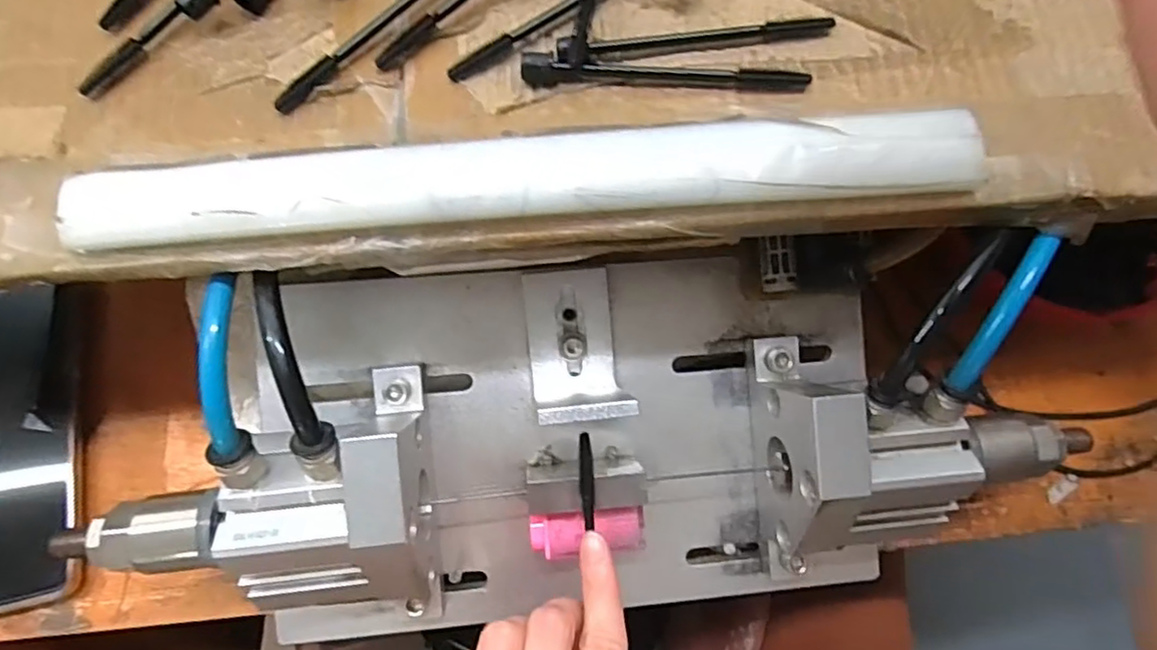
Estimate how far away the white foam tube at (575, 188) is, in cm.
20.5
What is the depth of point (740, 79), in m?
0.216
